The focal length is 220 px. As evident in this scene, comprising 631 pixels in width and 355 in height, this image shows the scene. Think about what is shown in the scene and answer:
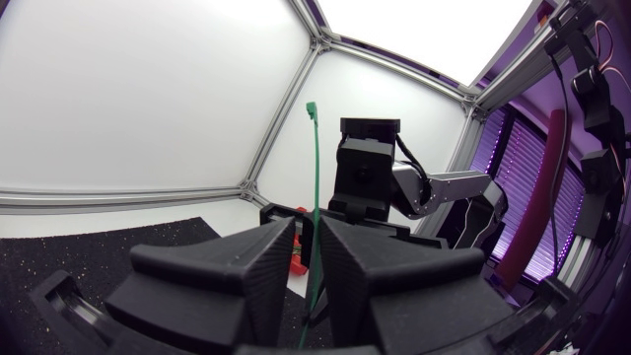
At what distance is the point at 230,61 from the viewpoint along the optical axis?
593 millimetres

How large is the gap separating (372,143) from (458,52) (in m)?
0.607

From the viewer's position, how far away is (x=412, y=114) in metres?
0.772

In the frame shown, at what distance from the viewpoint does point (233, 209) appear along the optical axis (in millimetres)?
775

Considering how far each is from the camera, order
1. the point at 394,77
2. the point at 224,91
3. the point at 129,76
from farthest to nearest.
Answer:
the point at 394,77 → the point at 224,91 → the point at 129,76

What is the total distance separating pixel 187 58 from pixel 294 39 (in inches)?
18.60

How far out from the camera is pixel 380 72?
32.28 inches

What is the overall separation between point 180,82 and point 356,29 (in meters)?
0.614

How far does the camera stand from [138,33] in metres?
0.310

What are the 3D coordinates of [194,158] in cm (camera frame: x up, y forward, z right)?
(0.8, 64.9, -35.4)

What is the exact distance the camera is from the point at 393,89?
2.622 feet

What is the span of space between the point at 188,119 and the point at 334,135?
0.540 m

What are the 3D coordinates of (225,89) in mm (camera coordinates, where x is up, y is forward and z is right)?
(221, 634, -250)

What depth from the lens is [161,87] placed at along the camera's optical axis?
1.433 feet

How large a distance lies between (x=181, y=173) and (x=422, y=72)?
925mm

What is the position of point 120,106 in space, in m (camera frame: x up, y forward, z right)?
(0.119, 0.357, -0.410)

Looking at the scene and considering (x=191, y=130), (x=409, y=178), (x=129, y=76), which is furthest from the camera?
(x=191, y=130)

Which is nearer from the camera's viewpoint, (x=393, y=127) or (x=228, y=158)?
(x=393, y=127)

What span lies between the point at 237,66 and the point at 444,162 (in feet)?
2.606

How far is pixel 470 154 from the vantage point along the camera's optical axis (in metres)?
0.661

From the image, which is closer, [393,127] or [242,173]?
[393,127]

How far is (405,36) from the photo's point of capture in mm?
595

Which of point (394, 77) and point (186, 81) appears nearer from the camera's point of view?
point (186, 81)
